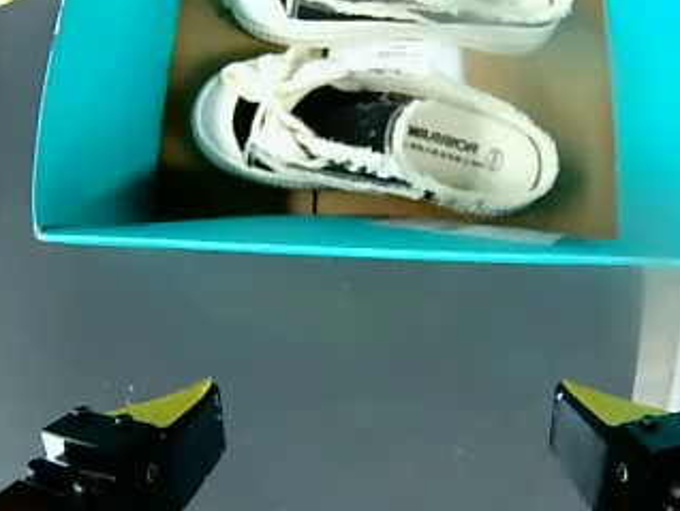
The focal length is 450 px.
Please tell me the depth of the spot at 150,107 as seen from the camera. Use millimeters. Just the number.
328
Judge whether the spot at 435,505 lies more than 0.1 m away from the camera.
Yes.
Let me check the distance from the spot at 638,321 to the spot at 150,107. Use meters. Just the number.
0.45
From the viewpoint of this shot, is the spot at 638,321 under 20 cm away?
No.
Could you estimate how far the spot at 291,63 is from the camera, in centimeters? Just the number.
26
